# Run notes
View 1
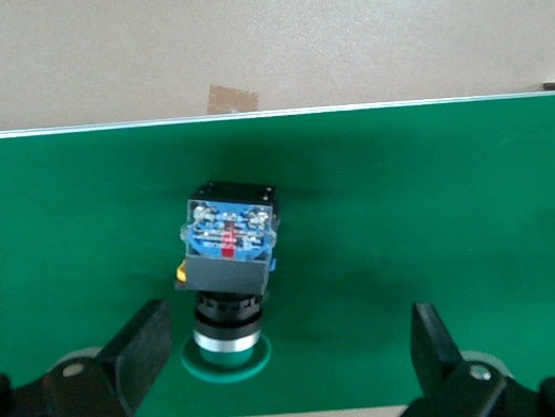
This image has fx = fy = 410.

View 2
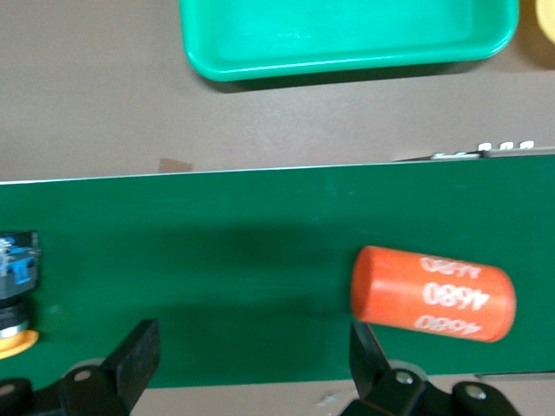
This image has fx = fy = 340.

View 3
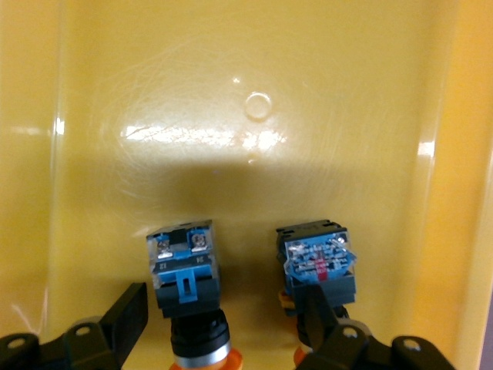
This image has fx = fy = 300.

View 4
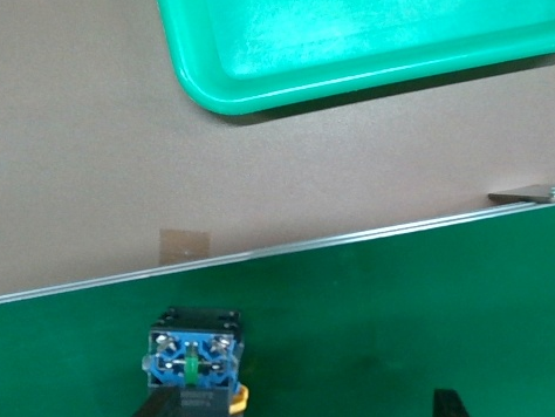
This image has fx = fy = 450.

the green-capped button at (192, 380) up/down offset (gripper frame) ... 0.007 meters up
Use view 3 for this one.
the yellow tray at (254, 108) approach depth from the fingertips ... 0.014 meters
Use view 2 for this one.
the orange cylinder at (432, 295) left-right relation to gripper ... Right
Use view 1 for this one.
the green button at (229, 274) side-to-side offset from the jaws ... 0.025 meters to the left
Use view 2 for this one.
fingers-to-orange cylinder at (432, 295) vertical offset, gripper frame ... 0.008 meters up
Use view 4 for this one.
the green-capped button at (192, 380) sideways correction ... 0.044 meters to the left
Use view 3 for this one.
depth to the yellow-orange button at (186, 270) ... 0.137 meters
